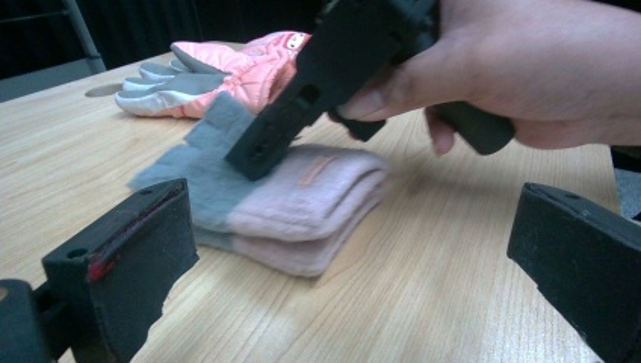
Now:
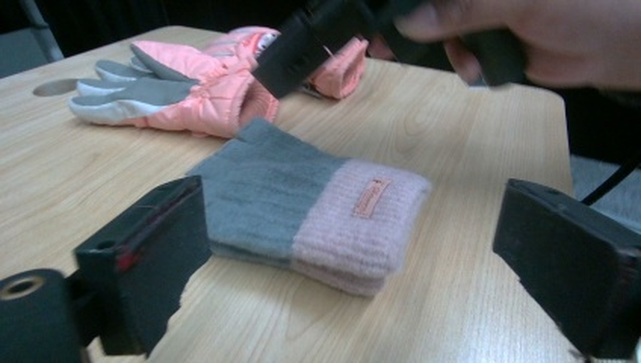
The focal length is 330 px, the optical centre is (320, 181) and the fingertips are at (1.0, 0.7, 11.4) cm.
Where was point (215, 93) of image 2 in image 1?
[246, 79]
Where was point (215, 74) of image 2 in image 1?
[246, 68]
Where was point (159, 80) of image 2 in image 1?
[195, 74]
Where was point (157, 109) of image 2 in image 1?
[193, 98]
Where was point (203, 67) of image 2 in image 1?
[236, 62]
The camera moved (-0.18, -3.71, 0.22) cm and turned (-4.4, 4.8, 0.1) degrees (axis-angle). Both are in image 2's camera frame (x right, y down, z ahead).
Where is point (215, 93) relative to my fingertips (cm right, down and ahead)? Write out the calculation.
In image 1: (246, 79)
Lens distortion: small
With the camera's turn undone = (246, 79) rotated by (4.4, -4.8, -0.1) degrees = (214, 48)
Parallax in y = 48 − 93 = -45 px
Pixels from centre = 48 − 181 = -133 px
Depth = (focal length × move down − pixels from centre × move ahead) ÷ parallax = (330 × (-3.71) − (-133) × 0.22) ÷ (-45) = (-1224.3 − (-29.26)) ÷ (-45) = -1195.04 ÷ (-45) = 26.6 cm
Right of the camera ≈ -8.6 cm
Down from the camera ≈ -7.3 cm
Offset = (right, down, depth) − fingertips = (-8.6, -7.3, 26.6) − (1.0, 0.7, 11.4) = (-9.6, -8.0, 15.2) cm
Between the fingers? no
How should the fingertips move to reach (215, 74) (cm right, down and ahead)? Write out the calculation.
In image 1: (246, 68)
Lens distortion: small
With the camera's turn undone = (246, 68) rotated by (4.4, -4.8, -0.1) degrees = (213, 36)
Parallax in y = 36 − 74 = -38 px
Pixels from centre = 36 − 181 = -145 px
Depth = (focal length × move down − pixels from centre × move ahead) ÷ parallax = (330 × (-3.71) − (-145) × 0.22) ÷ (-38) = (-1224.3 − (-31.9)) ÷ (-38) = -1192.4 ÷ (-38) = 31.4 cm
Right of the camera ≈ -10.1 cm
Down from the camera ≈ -10.2 cm
Offset = (right, down, depth) − fingertips = (-10.1, -10.2, 31.4) − (1.0, 0.7, 11.4) = (-11.1, -10.9, 20.0) cm
Between the fingers? no
